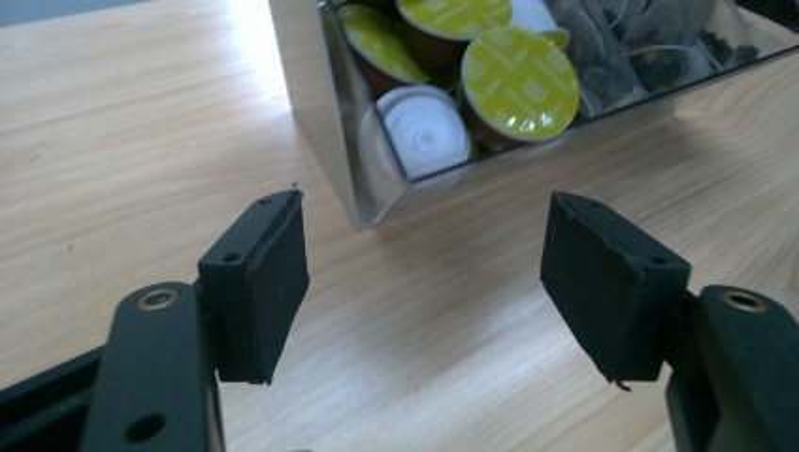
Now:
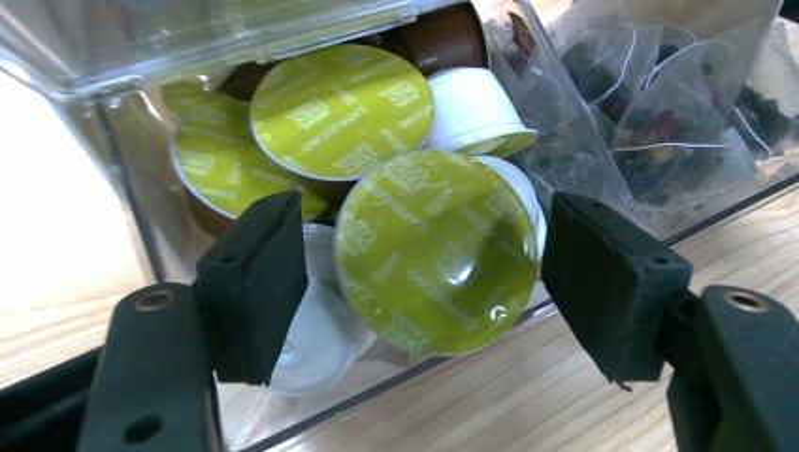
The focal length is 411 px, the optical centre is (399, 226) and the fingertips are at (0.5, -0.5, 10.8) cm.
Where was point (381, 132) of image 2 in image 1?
[482, 16]
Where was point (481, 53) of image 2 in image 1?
out of view
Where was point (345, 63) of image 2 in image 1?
out of view
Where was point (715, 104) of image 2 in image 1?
[686, 27]
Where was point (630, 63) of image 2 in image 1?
[626, 7]
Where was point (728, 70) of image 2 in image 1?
[694, 14]
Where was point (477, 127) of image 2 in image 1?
[535, 24]
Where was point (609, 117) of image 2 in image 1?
[615, 35]
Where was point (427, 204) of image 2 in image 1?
[515, 54]
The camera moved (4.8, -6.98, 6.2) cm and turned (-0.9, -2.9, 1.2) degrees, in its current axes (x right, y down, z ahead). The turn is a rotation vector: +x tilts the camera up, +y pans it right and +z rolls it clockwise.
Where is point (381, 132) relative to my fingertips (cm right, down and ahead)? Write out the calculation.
Same point in image 1: (482, 16)
Lens distortion: small
With the camera's turn undone = (482, 16) rotated by (0.9, 2.9, -1.2) degrees = (500, 3)
Parallax in y = 3 − 132 = -129 px
Pixels from centre = 3 − 226 = -223 px
Depth = (focal length × move down − pixels from centre × move ahead) / parallax = (411 × (-6.98) − (-223) × 6.2) / (-129) = (-2868.78 − (-1382.6)) / (-129) = -1486.18 / (-129) = 11.5 cm
Right of the camera = (x − centre x) × depth / focal length = (381 − 399) × 11.5 / 411 = -0.5 cm
Down from the camera = (y − centre y) × depth / focal length = (132 − 226) × 11.5 / 411 = -2.6 cm
Offset = (right, down, depth) − fingertips = (-0.5, -2.6, 11.5) − (0.5, -0.5, 10.8) = (-1.0, -2.1, 0.7) cm
Would the fingertips close on that exact spot? no
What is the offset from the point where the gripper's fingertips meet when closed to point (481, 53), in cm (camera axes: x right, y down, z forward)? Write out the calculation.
Same point in image 1: out of view, so can't triangulate
Estimated depth ≈ 15.5 cm
Right of the camera = (x − centre x) × depth / focal length = (481 − 399) × 15.5 / 411 = 3.1 cm
Down from the camera = (y − centre y) × depth / focal length = (53 − 226) × 15.5 / 411 = -6.5 cm
Offset = (right, down, depth) − fingertips = (3.1, -6.5, 15.5) − (0.5, -0.5, 10.8) = (2.6, -6.0, 4.7) cm
Would the fingertips close on that exact spot? no
